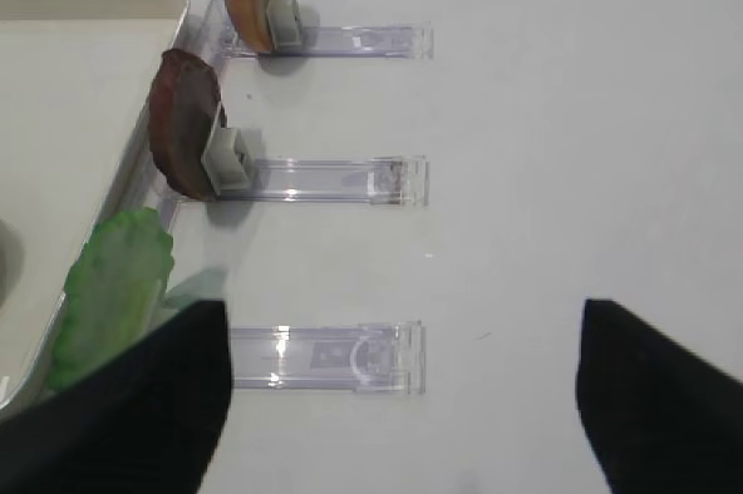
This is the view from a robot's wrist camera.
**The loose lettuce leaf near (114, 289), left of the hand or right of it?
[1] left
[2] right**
[1]

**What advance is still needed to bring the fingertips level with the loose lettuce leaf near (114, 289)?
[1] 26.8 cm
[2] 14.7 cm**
[2]

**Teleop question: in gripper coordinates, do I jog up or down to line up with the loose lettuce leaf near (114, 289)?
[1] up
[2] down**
[2]

